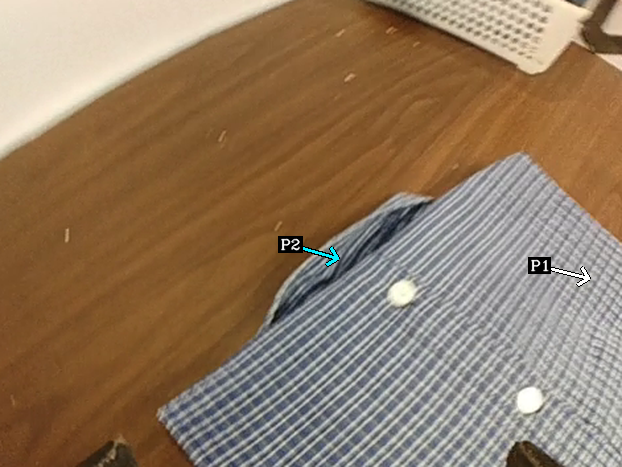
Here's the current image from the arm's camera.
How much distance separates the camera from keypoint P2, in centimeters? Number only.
26.0

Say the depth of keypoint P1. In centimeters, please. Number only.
24.6

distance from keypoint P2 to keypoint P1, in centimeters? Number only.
16.3

